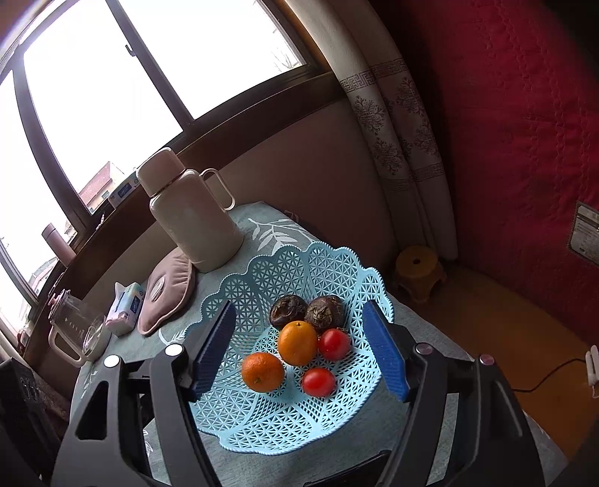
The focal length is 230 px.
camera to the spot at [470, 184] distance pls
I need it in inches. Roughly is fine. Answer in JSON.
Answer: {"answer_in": 26}
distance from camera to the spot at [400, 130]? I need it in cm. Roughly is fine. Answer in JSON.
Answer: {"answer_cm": 65}
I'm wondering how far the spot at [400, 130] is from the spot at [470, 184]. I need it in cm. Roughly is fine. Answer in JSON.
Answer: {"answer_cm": 34}
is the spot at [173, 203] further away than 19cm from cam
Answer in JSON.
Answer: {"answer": true}
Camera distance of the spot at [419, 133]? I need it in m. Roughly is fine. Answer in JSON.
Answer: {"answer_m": 0.64}
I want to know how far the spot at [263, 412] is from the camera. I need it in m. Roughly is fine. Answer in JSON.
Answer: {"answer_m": 0.17}
